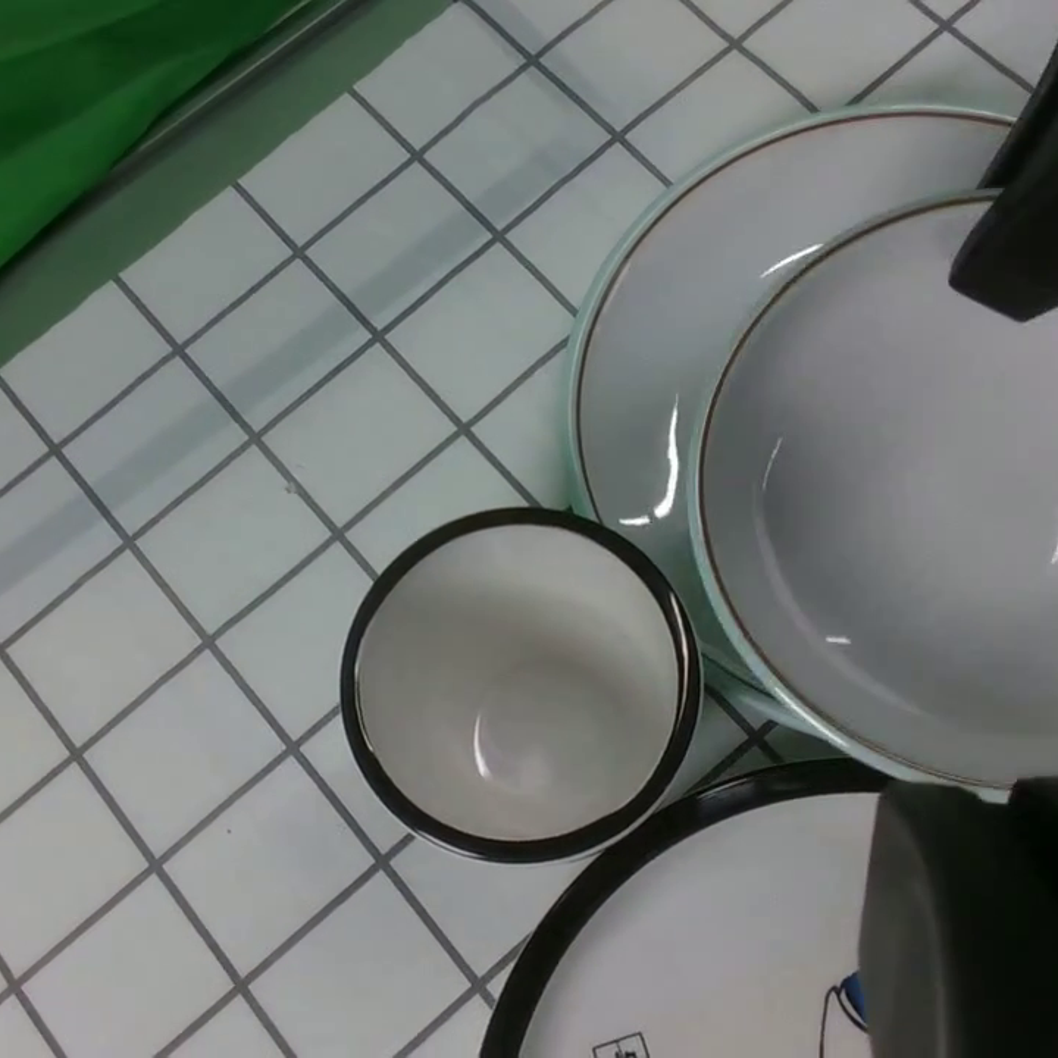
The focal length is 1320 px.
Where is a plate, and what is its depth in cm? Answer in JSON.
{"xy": [1023, 509], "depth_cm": 34.2}
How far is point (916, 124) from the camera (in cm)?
36.6
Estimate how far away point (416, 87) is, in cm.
41.6
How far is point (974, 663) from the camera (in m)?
0.33
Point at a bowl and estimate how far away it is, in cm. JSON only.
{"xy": [519, 666], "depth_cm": 33.8}
